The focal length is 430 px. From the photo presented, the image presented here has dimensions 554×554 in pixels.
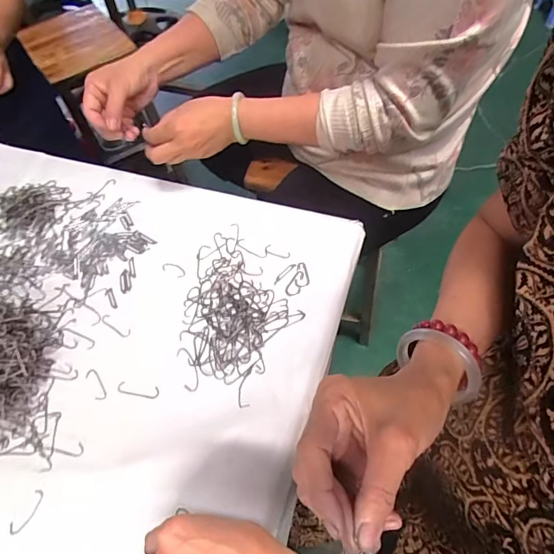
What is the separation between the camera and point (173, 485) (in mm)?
393

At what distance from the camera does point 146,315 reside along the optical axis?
0.501 metres

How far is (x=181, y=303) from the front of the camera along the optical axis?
508mm

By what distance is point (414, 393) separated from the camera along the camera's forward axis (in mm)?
259

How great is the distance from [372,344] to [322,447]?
112.9cm

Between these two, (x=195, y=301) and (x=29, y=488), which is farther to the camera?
(x=195, y=301)

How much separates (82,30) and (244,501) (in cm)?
112.1

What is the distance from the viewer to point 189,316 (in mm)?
498

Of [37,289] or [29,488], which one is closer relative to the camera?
[29,488]

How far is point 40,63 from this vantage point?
102.4 cm

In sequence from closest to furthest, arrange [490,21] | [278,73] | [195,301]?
[490,21], [195,301], [278,73]

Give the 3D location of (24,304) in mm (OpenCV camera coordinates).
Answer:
(-296, 32, 518)

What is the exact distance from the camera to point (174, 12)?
1.993 meters

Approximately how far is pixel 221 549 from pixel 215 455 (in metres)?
0.113

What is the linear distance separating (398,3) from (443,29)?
0.169ft

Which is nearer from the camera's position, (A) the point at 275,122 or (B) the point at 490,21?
(B) the point at 490,21

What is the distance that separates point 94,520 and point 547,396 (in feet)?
1.264

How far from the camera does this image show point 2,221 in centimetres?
57.8

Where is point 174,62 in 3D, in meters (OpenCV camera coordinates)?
(-0.141, -0.294, 0.598)

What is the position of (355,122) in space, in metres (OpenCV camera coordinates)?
(0.088, -0.174, 0.483)

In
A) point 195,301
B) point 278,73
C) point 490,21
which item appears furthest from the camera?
point 278,73

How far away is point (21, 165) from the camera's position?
635 millimetres

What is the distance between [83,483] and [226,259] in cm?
27.6
